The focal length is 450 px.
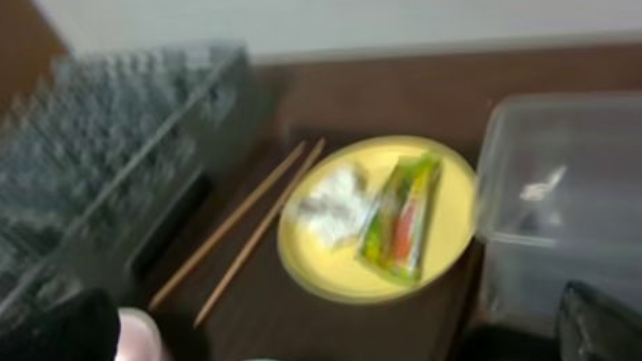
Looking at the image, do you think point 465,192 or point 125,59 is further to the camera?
point 125,59

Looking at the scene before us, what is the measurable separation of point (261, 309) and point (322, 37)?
44.8cm

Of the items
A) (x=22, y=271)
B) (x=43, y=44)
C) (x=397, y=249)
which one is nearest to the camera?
(x=397, y=249)

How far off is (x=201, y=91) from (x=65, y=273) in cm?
24.7

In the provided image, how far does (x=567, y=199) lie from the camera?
354 millimetres

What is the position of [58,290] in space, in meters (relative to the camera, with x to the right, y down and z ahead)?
(-0.231, 0.096, 0.398)

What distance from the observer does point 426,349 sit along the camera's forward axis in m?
0.324

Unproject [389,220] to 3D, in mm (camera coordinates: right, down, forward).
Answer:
(60, 34, 390)

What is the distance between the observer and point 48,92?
814 mm

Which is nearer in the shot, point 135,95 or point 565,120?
point 565,120

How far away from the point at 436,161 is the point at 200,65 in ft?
1.325

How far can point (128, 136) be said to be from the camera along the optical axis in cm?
65.9

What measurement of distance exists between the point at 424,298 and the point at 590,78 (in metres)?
0.319

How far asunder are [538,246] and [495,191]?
0.052 meters

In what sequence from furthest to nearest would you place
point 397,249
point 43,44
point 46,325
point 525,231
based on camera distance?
1. point 43,44
2. point 397,249
3. point 525,231
4. point 46,325

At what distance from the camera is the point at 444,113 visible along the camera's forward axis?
51.3 centimetres

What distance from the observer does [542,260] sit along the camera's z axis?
0.847 feet

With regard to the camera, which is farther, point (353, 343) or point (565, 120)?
point (353, 343)

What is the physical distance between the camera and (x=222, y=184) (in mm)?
547

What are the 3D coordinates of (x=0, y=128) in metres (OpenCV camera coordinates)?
(-0.573, -0.094, 0.797)

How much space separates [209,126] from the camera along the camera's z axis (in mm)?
540

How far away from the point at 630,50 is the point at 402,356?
1.409ft

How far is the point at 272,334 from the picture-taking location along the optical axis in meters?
0.376
